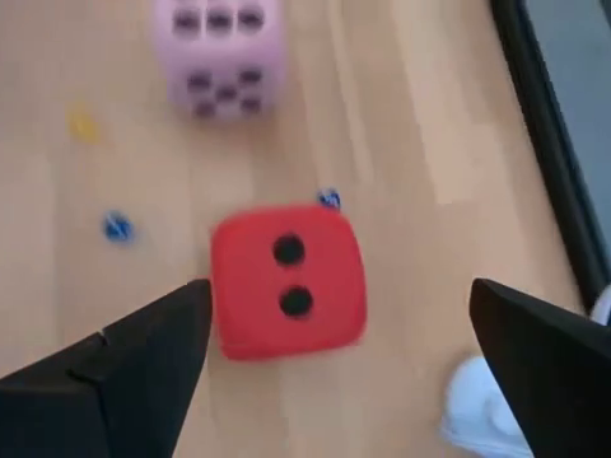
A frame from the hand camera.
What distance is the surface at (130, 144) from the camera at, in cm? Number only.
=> 30.2
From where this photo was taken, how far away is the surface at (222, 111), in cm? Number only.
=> 30.8
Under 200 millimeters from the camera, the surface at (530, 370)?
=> Yes.
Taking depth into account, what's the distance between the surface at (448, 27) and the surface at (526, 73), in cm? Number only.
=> 8.0
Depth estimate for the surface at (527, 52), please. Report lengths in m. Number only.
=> 0.362
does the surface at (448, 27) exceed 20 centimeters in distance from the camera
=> Yes.
